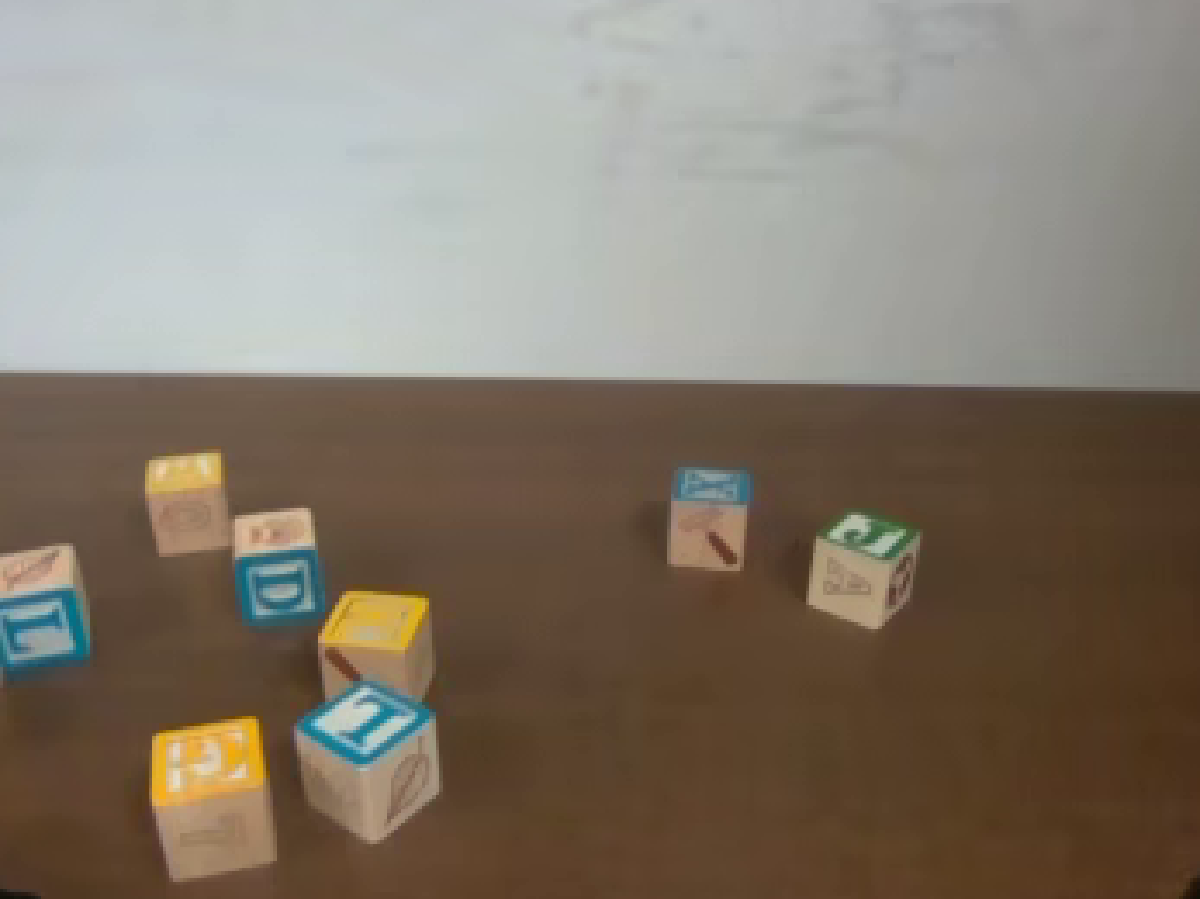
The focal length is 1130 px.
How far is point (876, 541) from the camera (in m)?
0.42
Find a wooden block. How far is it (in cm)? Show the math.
Location: (209, 803)
Endpoints: (200, 729), (222, 869)
Size in the image = √((222 - 200)² + (869 - 729)²) = 142 px
Actual size ≈ 4.0 cm
Depth = focal length × actual size / size in the image = 1130 × 4.0 / 142 = 31.8 cm
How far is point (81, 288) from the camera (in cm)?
61.4
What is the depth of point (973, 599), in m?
0.44
